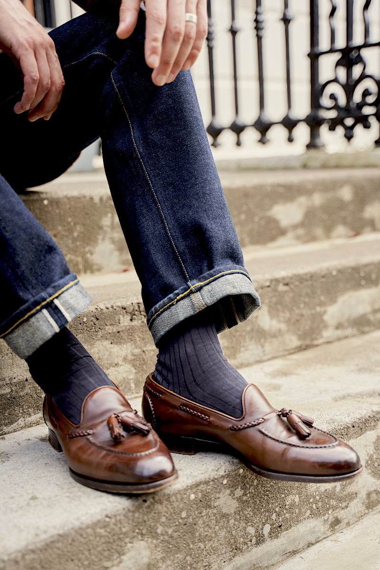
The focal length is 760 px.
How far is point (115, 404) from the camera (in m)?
0.90
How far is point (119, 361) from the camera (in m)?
1.16
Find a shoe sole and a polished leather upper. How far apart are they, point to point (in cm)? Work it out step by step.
Shoe sole: at (226, 448), depth ≈ 93.8 cm
Polished leather upper: at (250, 433), depth ≈ 89.6 cm
Offset across the image ≈ 3.8 cm
Depth offset = 93.8 − 89.6 = 4.2 cm
Straight-line distance = √(offset across the image² + depth offset²) = √(3.8² + 4.2²) = 5.7 cm
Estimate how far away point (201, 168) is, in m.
0.96
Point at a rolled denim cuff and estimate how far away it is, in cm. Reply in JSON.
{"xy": [209, 296], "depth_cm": 93.4}
